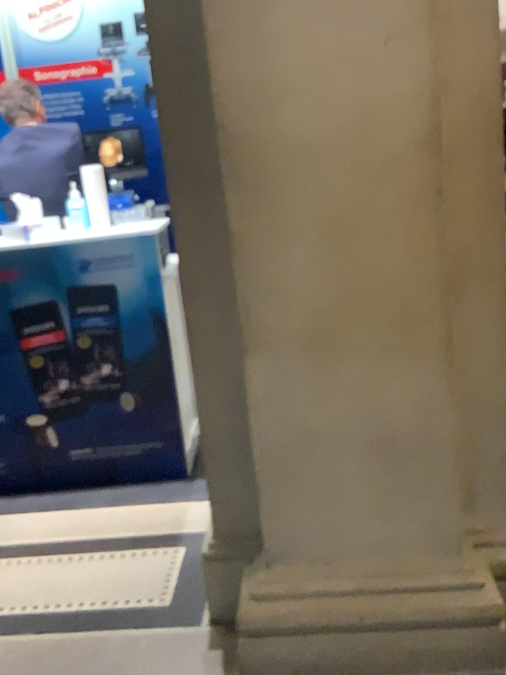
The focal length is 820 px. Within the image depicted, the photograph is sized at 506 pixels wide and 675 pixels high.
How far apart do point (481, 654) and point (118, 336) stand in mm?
1948

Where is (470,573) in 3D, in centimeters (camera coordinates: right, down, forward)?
(60, 65, 226)

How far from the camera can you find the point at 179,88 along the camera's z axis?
2194mm

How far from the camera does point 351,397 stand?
7.08ft

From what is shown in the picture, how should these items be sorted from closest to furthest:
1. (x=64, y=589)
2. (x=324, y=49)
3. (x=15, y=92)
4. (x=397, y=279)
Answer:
(x=324, y=49), (x=397, y=279), (x=64, y=589), (x=15, y=92)

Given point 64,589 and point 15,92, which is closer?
point 64,589

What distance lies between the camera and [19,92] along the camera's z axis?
12.2 ft

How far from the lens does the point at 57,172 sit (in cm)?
370

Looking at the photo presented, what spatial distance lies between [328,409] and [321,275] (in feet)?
1.17

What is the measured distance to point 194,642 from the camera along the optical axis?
8.13 feet

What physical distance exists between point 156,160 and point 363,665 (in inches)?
59.4

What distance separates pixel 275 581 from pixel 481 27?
5.15ft

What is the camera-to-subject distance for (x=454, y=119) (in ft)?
7.02

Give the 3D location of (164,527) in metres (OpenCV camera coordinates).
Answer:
(-0.35, 0.74, 3.21)

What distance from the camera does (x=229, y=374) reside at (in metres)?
2.36

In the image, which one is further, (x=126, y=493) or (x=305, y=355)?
(x=126, y=493)

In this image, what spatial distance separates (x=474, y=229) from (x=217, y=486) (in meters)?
1.05

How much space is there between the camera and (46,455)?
11.9 ft

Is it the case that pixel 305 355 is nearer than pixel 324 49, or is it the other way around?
pixel 324 49

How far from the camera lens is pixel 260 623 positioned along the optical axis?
7.42ft

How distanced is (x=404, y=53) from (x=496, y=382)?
0.97m

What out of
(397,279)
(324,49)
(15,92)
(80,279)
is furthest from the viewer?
(15,92)

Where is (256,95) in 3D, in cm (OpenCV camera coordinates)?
(1, -58, 198)
